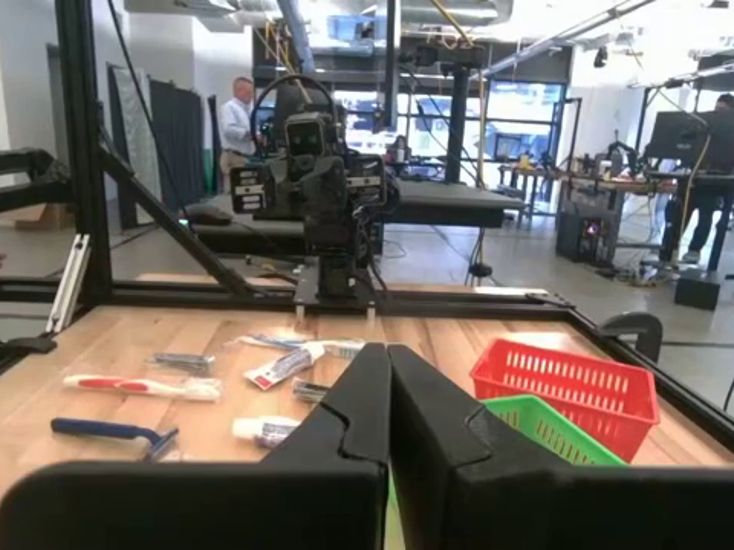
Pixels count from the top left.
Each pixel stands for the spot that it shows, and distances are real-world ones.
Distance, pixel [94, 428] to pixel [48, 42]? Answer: 5816 millimetres
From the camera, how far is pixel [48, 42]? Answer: 4783 millimetres
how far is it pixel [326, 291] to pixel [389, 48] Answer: 630 millimetres
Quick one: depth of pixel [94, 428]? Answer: 409 millimetres
